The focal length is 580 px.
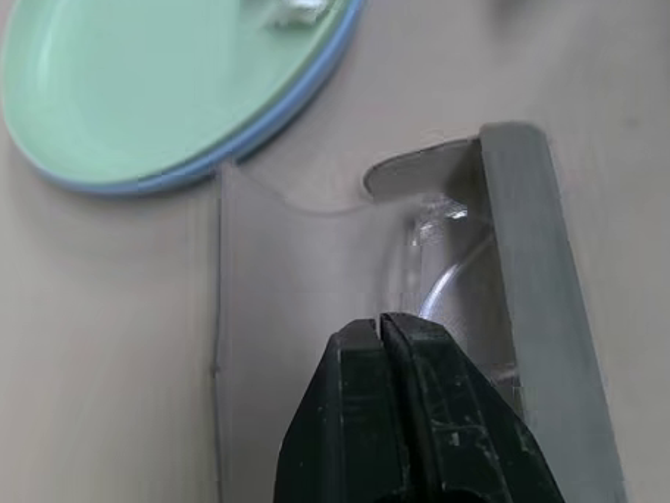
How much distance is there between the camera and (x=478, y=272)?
15.3cm

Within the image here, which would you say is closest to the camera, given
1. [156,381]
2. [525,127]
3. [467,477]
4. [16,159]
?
[467,477]

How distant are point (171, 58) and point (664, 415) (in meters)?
0.231

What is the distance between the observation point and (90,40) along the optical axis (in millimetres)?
285

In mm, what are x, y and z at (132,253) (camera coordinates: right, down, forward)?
(-79, 1, 225)

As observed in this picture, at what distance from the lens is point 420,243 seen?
0.175m

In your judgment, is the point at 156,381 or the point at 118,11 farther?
the point at 118,11

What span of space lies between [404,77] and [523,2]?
47mm

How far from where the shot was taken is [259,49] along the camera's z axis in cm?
23.6

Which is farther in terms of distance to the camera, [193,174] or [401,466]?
[193,174]

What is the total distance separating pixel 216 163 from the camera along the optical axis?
214 mm

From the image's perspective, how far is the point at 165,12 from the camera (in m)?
0.270

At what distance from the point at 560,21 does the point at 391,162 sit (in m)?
0.074

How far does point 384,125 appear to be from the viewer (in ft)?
0.661

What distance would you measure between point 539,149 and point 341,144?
7.0 centimetres

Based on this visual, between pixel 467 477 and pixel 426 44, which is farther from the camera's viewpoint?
pixel 426 44

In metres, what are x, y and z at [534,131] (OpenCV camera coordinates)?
(0.055, -0.033, 0.163)

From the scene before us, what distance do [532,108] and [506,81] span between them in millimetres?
14

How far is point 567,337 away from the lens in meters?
0.131

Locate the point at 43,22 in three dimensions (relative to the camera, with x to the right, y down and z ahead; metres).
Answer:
(-0.150, -0.118, 0.297)

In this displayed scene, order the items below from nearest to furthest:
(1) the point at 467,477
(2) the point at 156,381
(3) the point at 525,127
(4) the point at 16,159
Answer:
(1) the point at 467,477 < (3) the point at 525,127 < (2) the point at 156,381 < (4) the point at 16,159

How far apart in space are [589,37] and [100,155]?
0.644 ft

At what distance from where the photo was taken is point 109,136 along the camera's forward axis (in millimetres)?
257
